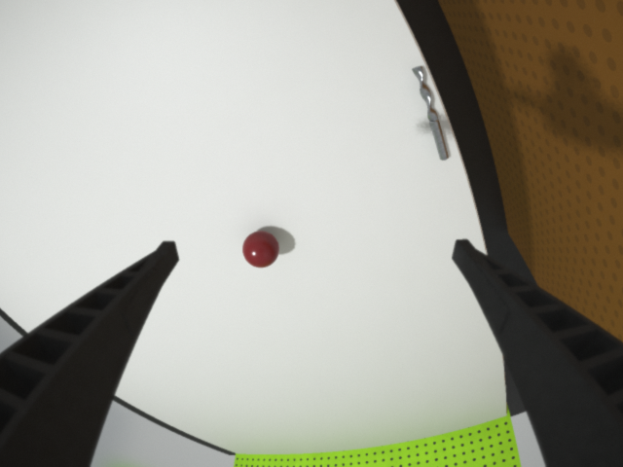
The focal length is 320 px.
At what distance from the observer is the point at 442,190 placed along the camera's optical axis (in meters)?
0.297

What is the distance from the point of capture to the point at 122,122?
26.7cm

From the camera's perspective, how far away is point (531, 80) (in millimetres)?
498

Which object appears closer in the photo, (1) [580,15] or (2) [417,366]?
(1) [580,15]

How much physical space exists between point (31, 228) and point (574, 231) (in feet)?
3.605

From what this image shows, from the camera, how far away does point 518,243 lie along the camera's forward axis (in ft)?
3.843

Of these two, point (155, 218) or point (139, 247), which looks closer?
point (155, 218)

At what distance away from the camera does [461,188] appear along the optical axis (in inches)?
11.55

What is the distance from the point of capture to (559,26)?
309 mm

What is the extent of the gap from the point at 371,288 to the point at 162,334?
0.382 m

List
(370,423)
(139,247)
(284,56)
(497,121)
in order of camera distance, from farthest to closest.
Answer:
(497,121) → (370,423) → (139,247) → (284,56)

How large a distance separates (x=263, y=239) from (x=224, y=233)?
6.0 cm

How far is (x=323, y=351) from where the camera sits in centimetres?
49.7

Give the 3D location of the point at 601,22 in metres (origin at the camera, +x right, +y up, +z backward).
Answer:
(0.368, 0.271, -0.214)

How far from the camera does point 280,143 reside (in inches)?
10.98

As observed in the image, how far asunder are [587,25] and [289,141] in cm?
44.4

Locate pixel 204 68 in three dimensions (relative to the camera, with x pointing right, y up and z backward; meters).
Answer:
(-0.092, 0.142, -0.236)
